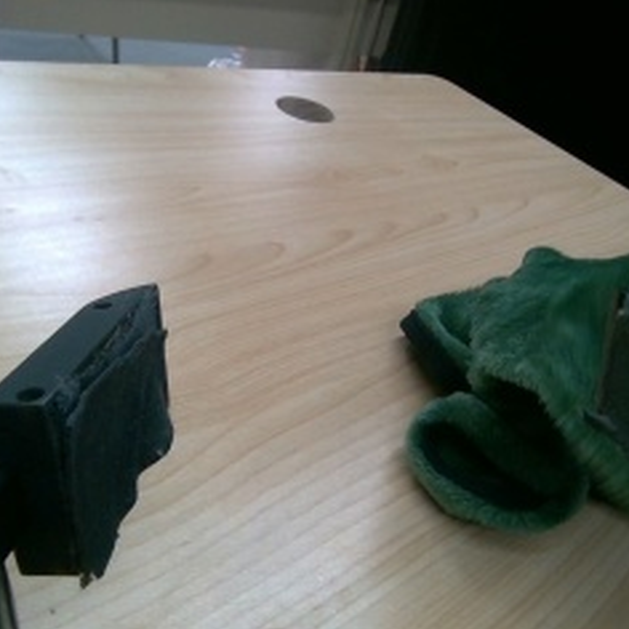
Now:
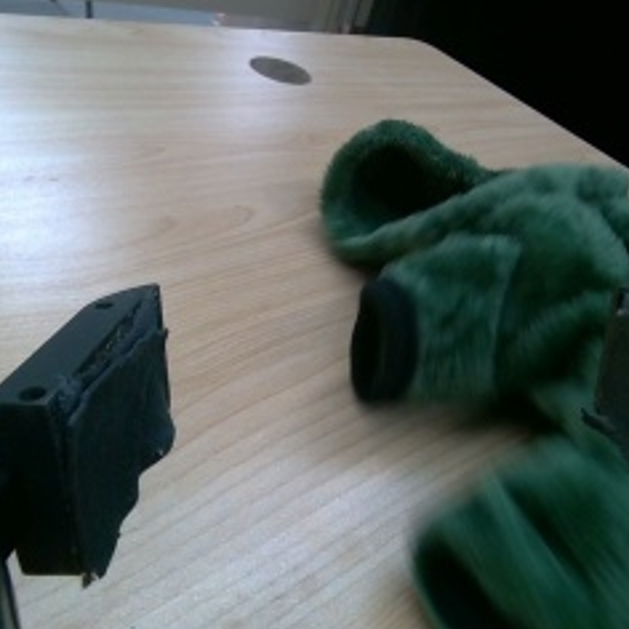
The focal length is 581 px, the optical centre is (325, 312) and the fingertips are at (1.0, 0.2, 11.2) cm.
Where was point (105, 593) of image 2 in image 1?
[161, 601]
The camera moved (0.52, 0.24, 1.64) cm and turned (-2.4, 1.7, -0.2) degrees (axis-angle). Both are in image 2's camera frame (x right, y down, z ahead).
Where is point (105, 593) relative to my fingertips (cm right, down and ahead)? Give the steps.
In image 1: (161, 601)
Lens distortion: small
Corrected for the turn = (161, 601) rotated by (2.4, -1.7, 0.2) degrees = (145, 573)
Parallax in x = 145 − 105 = 40 px
Pixels from centre = 145 − 325 = -180 px
Depth = (focal length × move right − pixels from centre × move ahead) ÷ parallax = (581 × 0.52 − (-180) × 1.64) ÷ 40 = (302.12 − (-295.2)) ÷ 40 = 597.32 ÷ 40 = 14.9 cm
Right of the camera = (x − centre x) × depth ÷ focal length = (105 − 325) × 14.9 ÷ 581 = -5.6 cm
Down from the camera = (y − centre y) × depth ÷ focal length = (593 − 312) × 14.9 ÷ 581 = 7.2 cm
Offset = (right, down, depth) − fingertips = (-5.6, 7.2, 14.9) − (1.0, 0.2, 11.2) = (-6.6, 7.0, 3.7) cm
Between the fingers? no
